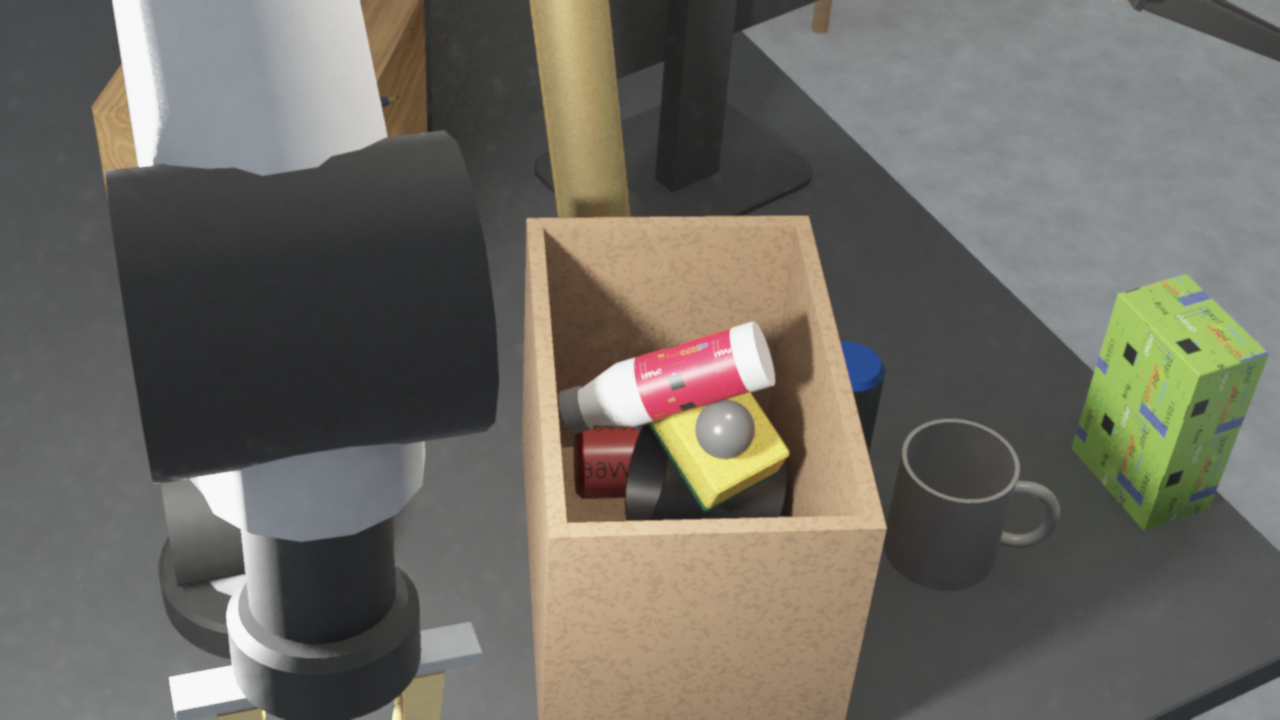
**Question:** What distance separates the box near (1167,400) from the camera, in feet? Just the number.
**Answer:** 4.4

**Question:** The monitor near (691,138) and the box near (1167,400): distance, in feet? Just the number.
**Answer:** 1.7

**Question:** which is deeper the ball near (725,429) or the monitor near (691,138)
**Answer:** monitor

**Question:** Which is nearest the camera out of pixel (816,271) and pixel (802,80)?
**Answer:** pixel (816,271)

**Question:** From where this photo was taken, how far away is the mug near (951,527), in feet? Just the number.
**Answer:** 4.3

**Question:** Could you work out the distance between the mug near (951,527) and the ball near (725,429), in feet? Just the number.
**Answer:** 0.7

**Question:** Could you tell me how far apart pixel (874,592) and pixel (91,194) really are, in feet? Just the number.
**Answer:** 2.6

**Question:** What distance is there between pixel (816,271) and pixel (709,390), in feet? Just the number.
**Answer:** 0.4

